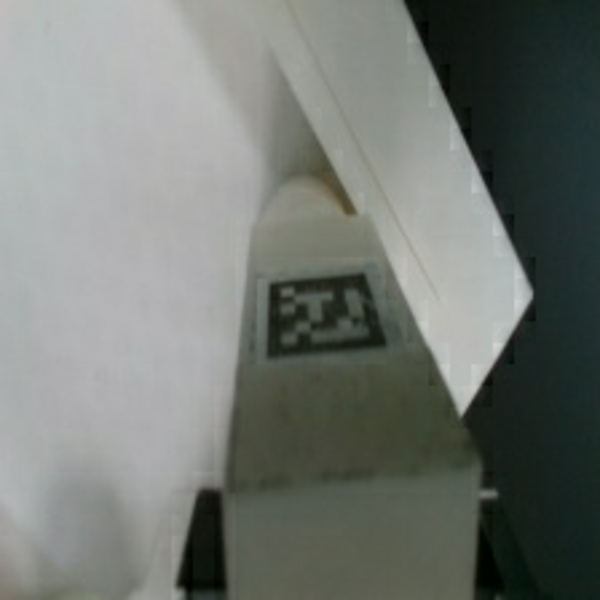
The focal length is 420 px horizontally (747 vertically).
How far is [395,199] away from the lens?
109 mm

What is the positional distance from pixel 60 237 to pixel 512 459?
0.16m

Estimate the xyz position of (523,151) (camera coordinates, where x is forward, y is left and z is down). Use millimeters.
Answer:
(142, -73, -27)

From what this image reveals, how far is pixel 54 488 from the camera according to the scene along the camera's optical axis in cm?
13.9

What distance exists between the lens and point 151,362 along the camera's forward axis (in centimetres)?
13.5

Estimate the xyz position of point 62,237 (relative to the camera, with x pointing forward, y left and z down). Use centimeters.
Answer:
(12.5, 7.1, -1.0)

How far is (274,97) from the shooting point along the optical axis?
4.90 inches

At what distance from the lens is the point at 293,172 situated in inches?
5.09

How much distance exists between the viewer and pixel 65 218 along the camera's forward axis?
0.406 feet

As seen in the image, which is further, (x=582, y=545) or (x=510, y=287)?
(x=582, y=545)

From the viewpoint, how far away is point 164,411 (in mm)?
139

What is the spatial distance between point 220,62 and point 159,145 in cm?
2.3

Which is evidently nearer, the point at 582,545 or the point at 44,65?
the point at 44,65

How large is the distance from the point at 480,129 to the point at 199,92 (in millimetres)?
89

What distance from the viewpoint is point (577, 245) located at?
0.15m

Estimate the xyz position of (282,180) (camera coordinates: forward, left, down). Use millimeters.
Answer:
(129, 7, -20)

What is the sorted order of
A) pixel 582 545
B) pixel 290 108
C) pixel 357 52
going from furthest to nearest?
pixel 582 545 → pixel 290 108 → pixel 357 52

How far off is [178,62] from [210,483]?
7.8 centimetres

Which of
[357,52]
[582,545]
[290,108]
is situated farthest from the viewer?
[582,545]

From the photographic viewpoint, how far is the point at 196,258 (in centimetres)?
13.1

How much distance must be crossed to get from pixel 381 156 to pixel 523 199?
2.64 inches

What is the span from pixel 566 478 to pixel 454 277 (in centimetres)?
9.4
